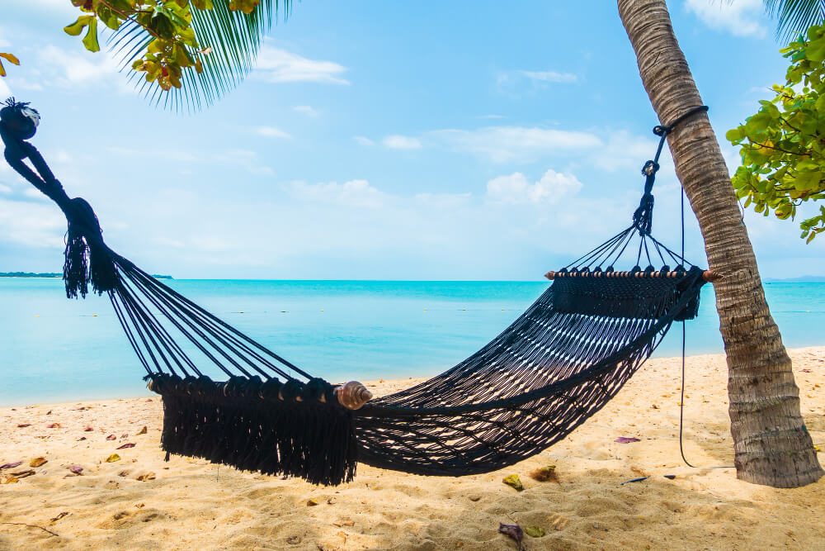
Along its longest axis, how long is the hammock wooden spreader bar at pixel column 630, row 273 (m)? No need to be exact. Reply in plain English. Answer: Measured end to end, the hammock wooden spreader bar at pixel column 630, row 273 is approximately 0.9 metres.
Any idea how far the hammock wooden spreader bar at pixel column 630, row 273 is from the hammock fringe at pixel column 257, row 429 (m)? No need to be exact. Reply in plain English. Answer: The estimated distance from the hammock fringe at pixel column 257, row 429 to the hammock wooden spreader bar at pixel column 630, row 273 is 2.1 metres.
